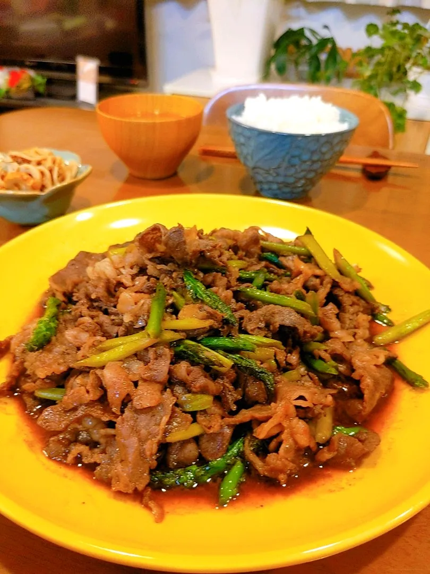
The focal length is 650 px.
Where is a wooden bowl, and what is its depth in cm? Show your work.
Pixel: (150, 130)
Edge pixels: (99, 124), (196, 137)
Size in pixels = sqrt((196 - 99)**2 + (137 - 124)**2) = 98 px
True size ~ 9.3 cm
Distance = focal length * true size / size in pixels = 650 * 9.3 / 98 = 61.7 cm
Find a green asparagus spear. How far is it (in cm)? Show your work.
Pixel: (196, 470)
Edge pixels: (154, 486), (242, 452)
Size in pixels = sqrt((242 - 154)**2 + (486 - 452)**2) = 94 px
True size ~ 5.3 cm
Distance = focal length * true size / size in pixels = 650 * 5.3 / 94 = 36.6 cm
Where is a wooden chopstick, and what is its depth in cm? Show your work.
Pixel: (341, 159)
Edge pixels: (198, 150), (418, 166)
Size in pixels = sqrt((418 - 198)**2 + (166 - 150)**2) = 221 px
True size ~ 22.3 cm
Distance = focal length * true size / size in pixels = 650 * 22.3 / 221 = 65.6 cm
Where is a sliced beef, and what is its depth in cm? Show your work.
Pixel: (139, 444)
Edge pixels: (121, 490), (168, 389)
Size in pixels = sqrt((168 - 121)**2 + (490 - 389)**2) = 111 px
True size ~ 6.2 cm
Distance = focal length * true size / size in pixels = 650 * 6.2 / 111 = 36.3 cm
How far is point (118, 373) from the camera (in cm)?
37.6
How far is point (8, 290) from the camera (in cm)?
44.9
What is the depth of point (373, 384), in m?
0.389
